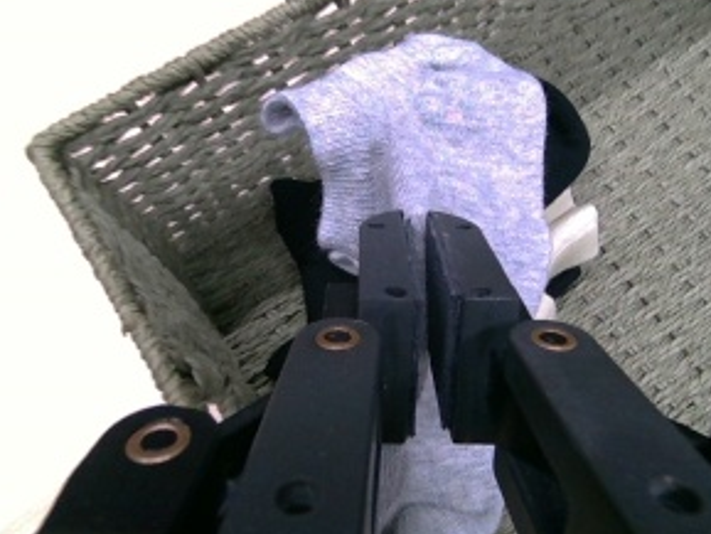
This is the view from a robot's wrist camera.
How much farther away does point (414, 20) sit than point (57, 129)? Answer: ~4.9 cm.
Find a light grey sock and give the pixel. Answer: (436, 136)
